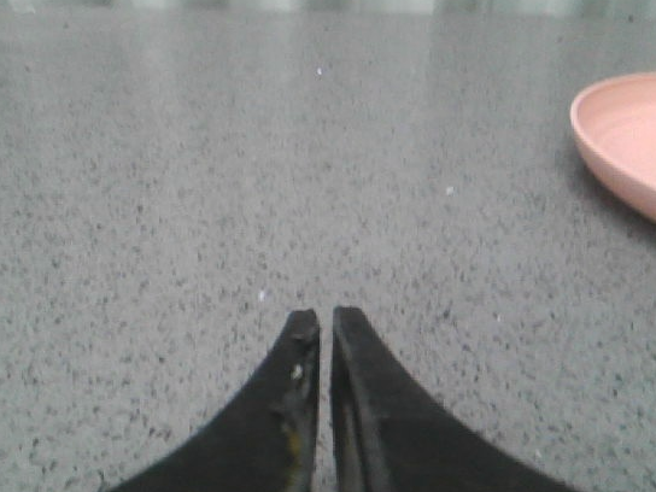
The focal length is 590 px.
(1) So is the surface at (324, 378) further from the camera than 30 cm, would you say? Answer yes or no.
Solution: No
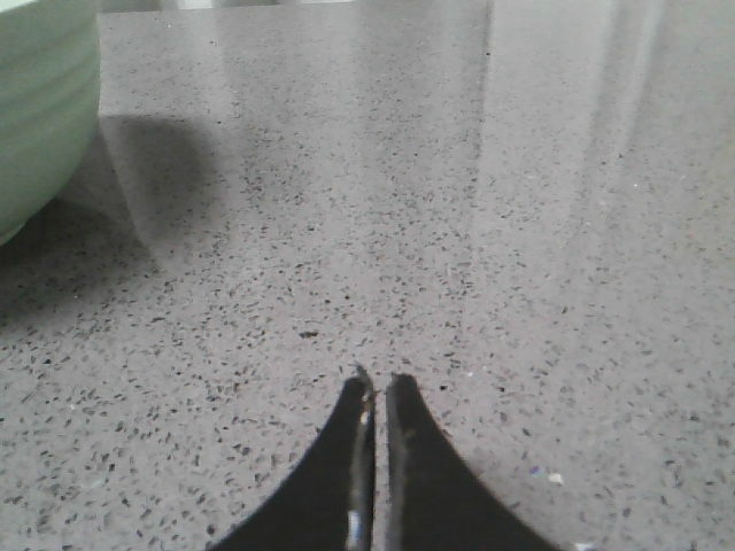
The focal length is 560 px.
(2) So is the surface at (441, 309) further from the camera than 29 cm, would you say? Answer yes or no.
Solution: No
